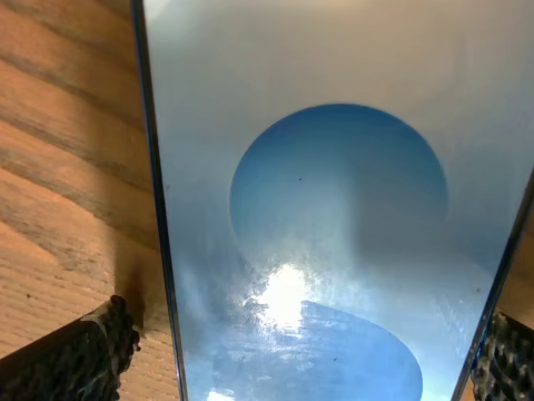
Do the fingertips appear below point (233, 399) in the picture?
no
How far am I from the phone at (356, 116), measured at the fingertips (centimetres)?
about 6 cm
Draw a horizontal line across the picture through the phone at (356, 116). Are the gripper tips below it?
yes
